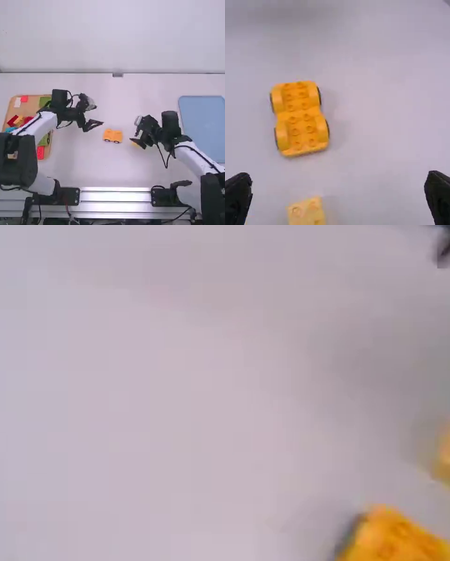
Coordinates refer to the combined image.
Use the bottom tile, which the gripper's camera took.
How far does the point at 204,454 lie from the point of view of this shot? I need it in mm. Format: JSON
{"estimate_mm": 296}
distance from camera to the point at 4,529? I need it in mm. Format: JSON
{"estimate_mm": 261}
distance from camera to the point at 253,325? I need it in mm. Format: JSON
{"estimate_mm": 364}
